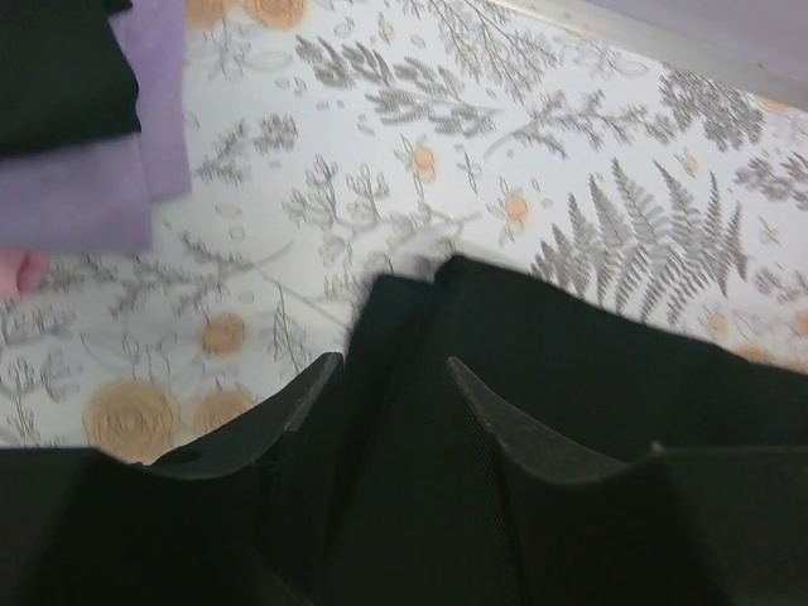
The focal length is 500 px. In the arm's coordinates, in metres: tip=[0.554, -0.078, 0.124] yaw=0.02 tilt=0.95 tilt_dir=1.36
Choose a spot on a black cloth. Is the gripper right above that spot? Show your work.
Black cloth: pixel (68, 85)
Where the gripper would land: (331, 351)
Error right in the image ≈ -0.094 m
Error up in the image ≈ 0.084 m
Image right, in the arm's axes = (cos(yaw), sin(yaw)) = (cos(0.02), sin(0.02)) = (1.000, 0.020)
Image up, in the arm's axes = (-sin(yaw), cos(yaw)) = (-0.020, 1.000)
Move = error right × image right + error up × image up = -0.094 × (1.000, 0.020) + 0.084 × (-0.020, 1.000) = (-0.096, 0.082) m
Target = tip + move = (0.554, -0.078) + (-0.096, 0.082) = (0.458, 0.004) m
Distance to move = √((-0.096)² + 0.082²) = 0.126 m
Lined up (within 0.02 m)? 0.126 ≥ 0.02, so no
